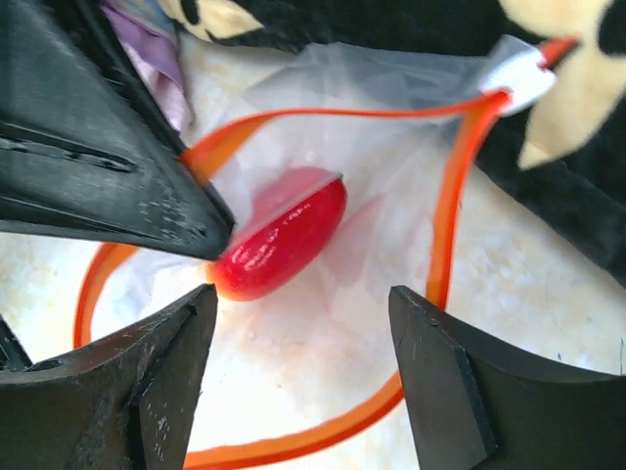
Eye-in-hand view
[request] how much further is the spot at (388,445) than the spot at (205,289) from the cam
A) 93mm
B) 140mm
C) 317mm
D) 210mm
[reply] B)
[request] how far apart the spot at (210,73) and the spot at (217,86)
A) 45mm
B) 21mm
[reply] B)
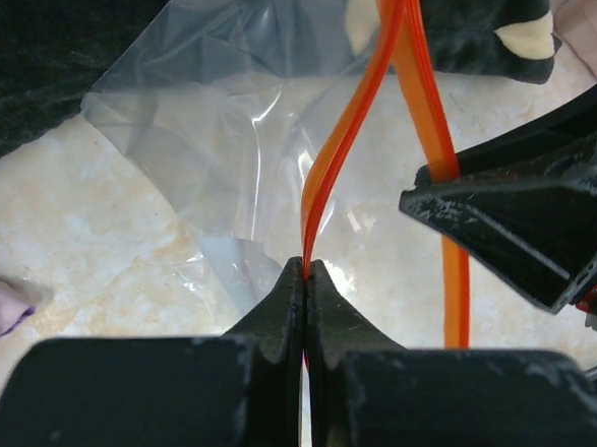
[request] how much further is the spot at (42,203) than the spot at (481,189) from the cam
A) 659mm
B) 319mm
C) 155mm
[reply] C)
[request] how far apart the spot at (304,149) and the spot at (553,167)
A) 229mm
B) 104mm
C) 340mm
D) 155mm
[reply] A)
